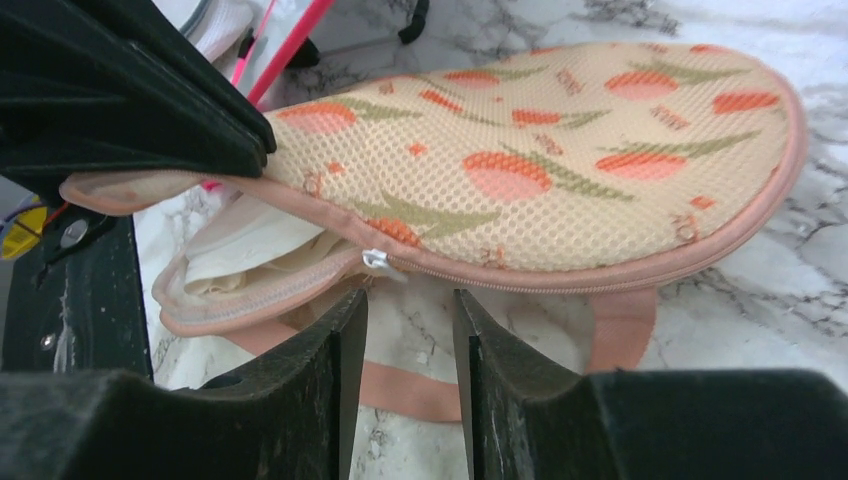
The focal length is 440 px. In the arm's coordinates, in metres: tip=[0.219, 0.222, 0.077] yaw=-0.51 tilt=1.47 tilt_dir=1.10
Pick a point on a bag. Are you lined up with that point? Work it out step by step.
Bag: pixel (575, 169)
Spot straight below the gripper: (461, 356)
Gap right in the picture ≈ 0.062 m
Gap up in the picture ≈ 0.034 m
Picture right, in the arm's axes = (cos(yaw), sin(yaw)) = (cos(-0.51), sin(-0.51)) = (0.873, -0.488)
Picture up, in the arm's axes = (-sin(yaw), cos(yaw)) = (0.488, 0.873)
Move = gap right · picture right + gap up · picture up = 0.062 · (0.873, -0.488) + 0.034 · (0.488, 0.873) = (0.071, -0.001) m
Target = tip + move = (0.219, 0.222) + (0.071, -0.001) = (0.290, 0.221) m
Length of the move = √(0.071² + (-0.001)²) = 0.071 m
Lined up (within 0.02 m)? 0.071 ≥ 0.02, so no
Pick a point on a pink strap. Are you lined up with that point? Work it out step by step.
Pink strap: pixel (625, 310)
Spot straight below the gripper: (461, 356)
Gap right in the picture ≈ 0.069 m
Gap up in the picture ≈ -0.008 m (measured parallel to the ground, though from here the point appears above the landing spot)
Picture right, in the arm's axes = (cos(yaw), sin(yaw)) = (cos(-0.51), sin(-0.51)) = (0.873, -0.488)
Picture up, in the arm's axes = (-sin(yaw), cos(yaw)) = (0.488, 0.873)
Move = gap right · picture right + gap up · picture up = 0.069 · (0.873, -0.488) + (-0.008) · (0.488, 0.873) = (0.056, -0.041) m
Target = tip + move = (0.219, 0.222) + (0.056, -0.041) = (0.275, 0.181) m
Length of the move = √(0.056² + (-0.041)²) = 0.069 m
Lined up (within 0.02 m)? 0.069 ≥ 0.02, so no
